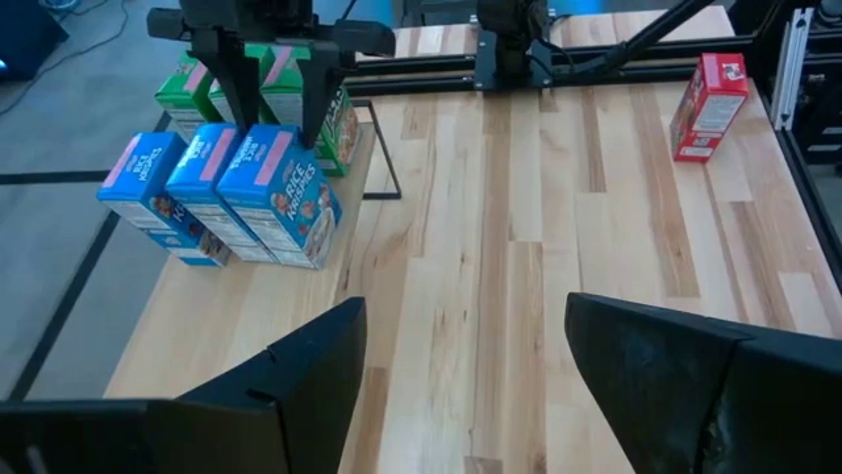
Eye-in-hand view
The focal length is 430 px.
how far forward along the approach axis is the green cereal box at column 282, row 87 relative to the finger tips
Measure in centimetres. Digits only. -> 30.1
In this camera frame, is the green cereal box at column 282, row 87 above or below where the gripper is pointing, i.e. should it move up or down? -> up
lateral offset of the blue cereal box at column 133, row 192 from the gripper fingers? Measure in centimetres. -> 24.2 left
Estimate the camera's range to the blue cereal box at column 133, row 192. Measure in centimetres. Digits only. -> 33.5
